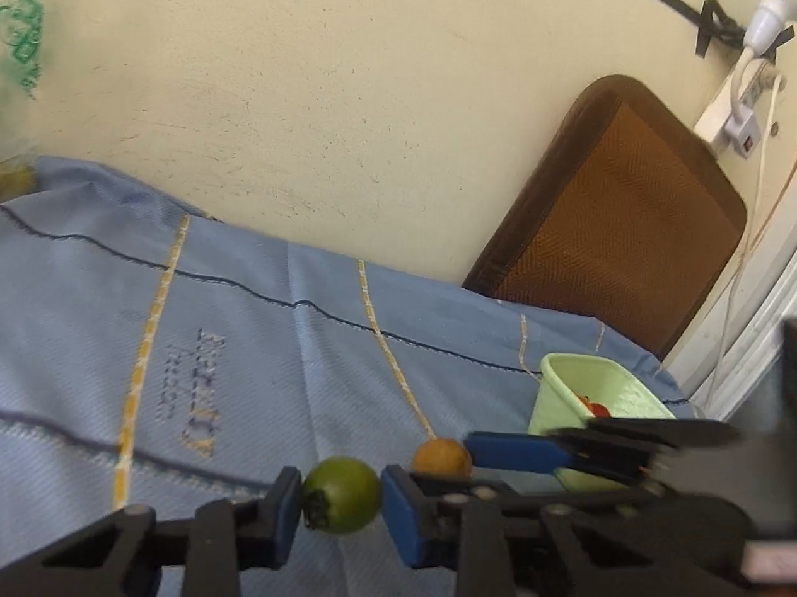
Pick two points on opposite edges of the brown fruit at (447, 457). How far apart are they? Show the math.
Physical size ≈ 2.8 cm
Opposite edges: (413, 455), (471, 459)
Size in the image = sqrt((471 - 413)^2 + (459 - 455)^2) = 58 px
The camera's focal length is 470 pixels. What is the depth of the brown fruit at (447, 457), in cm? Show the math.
Distance from the camera = focal length * physical size / size in the image = 470 * 2.8 / 58 = 22.7 cm
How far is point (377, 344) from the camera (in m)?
0.325
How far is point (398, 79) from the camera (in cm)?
32.2
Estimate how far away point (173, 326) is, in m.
0.239
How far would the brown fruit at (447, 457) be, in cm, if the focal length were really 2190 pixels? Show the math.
Distance from the camera = focal length * physical size / size in the image = 2190 * 2.8 / 58 = 105.7 cm
